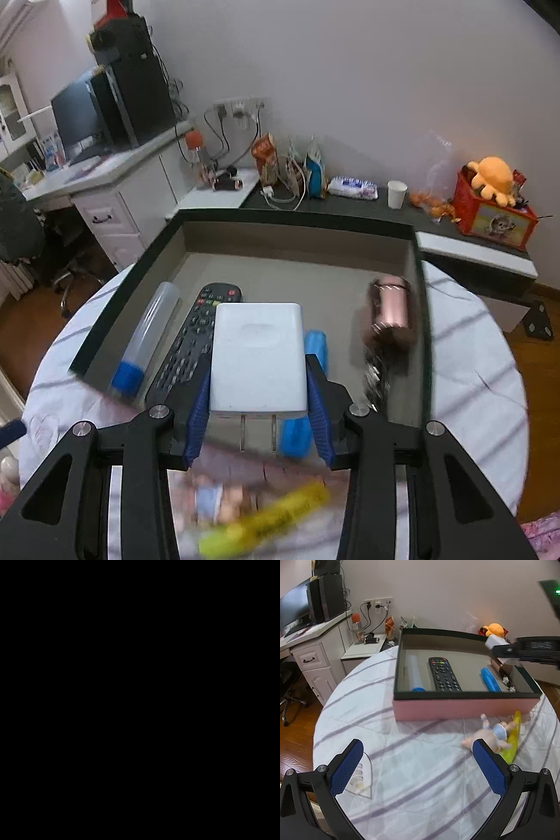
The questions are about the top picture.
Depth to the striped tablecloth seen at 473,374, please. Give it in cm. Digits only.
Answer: 19
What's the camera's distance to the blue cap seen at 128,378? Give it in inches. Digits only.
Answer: 8
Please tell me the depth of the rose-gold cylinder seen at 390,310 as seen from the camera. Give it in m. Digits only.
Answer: 0.20
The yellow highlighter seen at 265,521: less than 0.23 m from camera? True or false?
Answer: True.
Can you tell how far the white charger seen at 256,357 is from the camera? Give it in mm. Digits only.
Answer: 111
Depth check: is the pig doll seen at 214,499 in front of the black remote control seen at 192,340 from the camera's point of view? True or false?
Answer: True.
